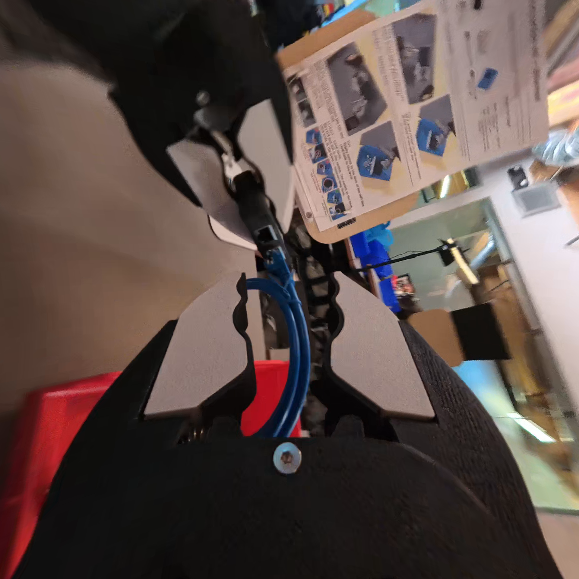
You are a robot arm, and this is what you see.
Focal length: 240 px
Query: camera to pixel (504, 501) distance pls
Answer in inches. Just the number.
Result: 1.9
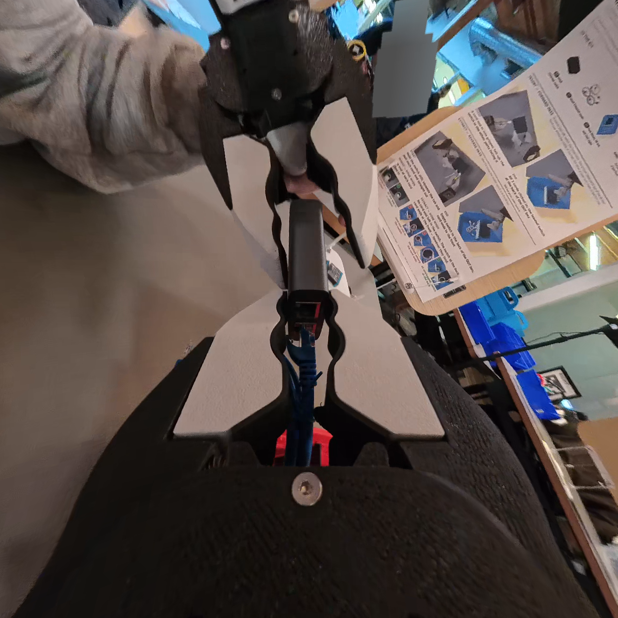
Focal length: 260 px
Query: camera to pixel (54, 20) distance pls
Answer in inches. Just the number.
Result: 7.7
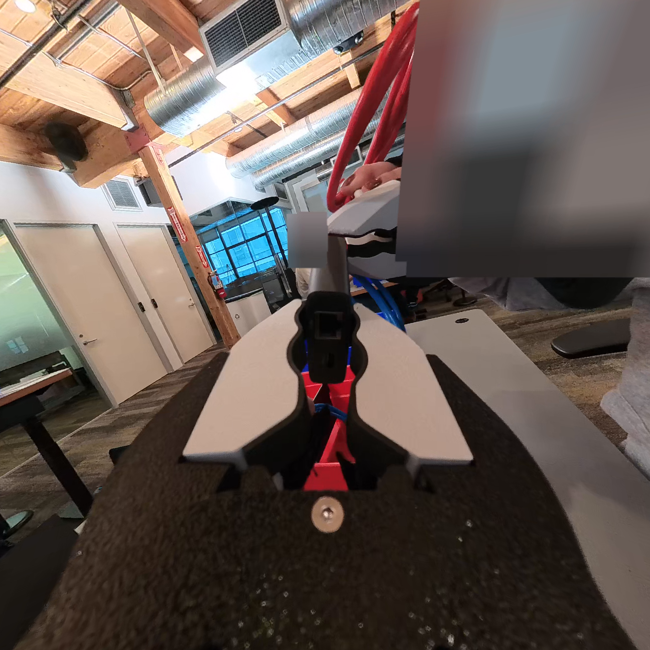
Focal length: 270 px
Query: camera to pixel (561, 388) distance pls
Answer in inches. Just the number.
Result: 53.4
